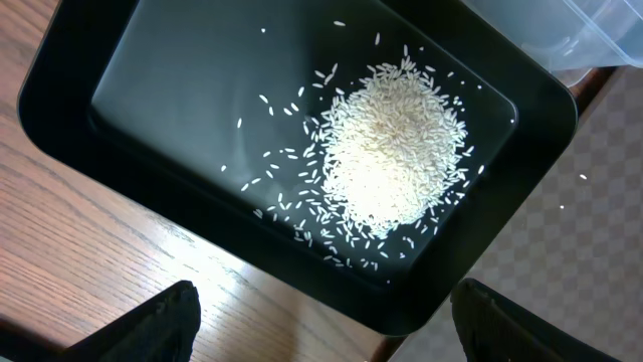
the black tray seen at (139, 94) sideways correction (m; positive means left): 0.117
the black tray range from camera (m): 0.205
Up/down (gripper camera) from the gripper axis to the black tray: up
